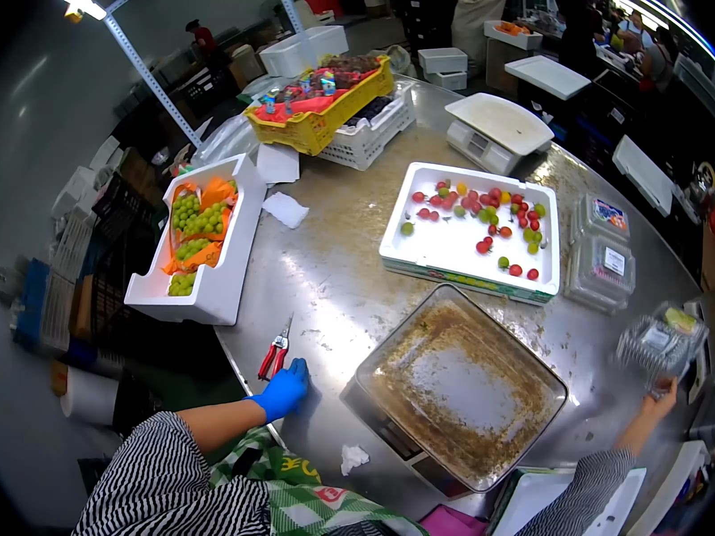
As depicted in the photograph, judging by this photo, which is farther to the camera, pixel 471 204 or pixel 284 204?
pixel 284 204

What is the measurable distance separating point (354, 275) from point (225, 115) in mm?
1298

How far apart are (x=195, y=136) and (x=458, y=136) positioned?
3.996ft

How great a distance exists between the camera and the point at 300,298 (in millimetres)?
665

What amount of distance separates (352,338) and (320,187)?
496 millimetres

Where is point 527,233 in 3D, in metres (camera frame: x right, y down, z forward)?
(0.411, -0.084, 0.565)

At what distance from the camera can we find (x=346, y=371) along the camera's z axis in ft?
1.832

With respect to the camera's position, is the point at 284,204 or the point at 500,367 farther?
the point at 284,204

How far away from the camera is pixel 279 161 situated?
84.9 centimetres

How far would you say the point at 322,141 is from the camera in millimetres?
746

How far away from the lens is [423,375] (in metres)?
0.429

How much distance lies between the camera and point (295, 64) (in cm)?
124.7

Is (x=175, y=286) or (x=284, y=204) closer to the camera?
(x=175, y=286)

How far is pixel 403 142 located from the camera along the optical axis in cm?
87.2

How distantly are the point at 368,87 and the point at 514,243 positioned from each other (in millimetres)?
669

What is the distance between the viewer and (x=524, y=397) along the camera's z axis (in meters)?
0.368

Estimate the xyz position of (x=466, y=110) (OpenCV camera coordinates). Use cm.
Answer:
(32.9, -47.9, 68.4)

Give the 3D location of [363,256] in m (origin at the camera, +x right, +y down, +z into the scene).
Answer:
(0.016, -0.029, 0.682)

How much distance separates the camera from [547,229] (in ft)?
1.793

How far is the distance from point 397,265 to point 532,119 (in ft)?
2.112

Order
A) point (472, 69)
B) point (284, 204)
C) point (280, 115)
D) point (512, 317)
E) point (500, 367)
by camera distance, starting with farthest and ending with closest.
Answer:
1. point (472, 69)
2. point (284, 204)
3. point (280, 115)
4. point (512, 317)
5. point (500, 367)

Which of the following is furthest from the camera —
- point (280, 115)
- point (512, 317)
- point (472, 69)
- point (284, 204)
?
point (472, 69)

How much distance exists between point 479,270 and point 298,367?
0.446 metres
